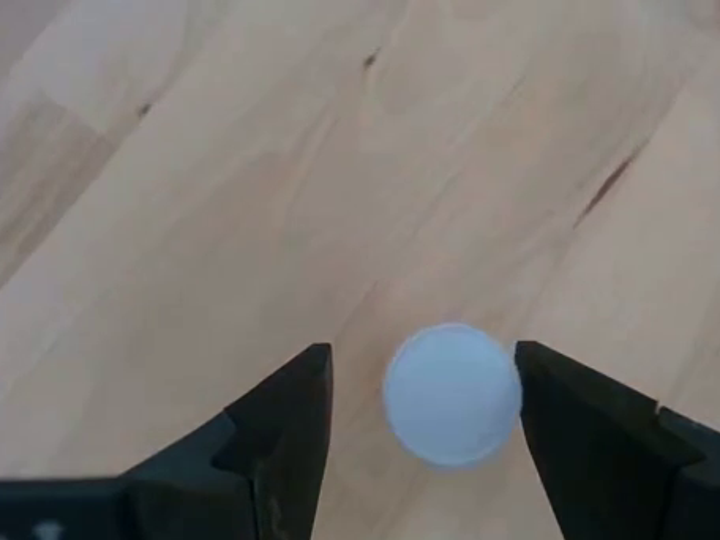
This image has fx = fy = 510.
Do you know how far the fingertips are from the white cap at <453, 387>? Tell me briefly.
From the end effector fingertips to the white cap at <453, 387> it is 1.3 centimeters.
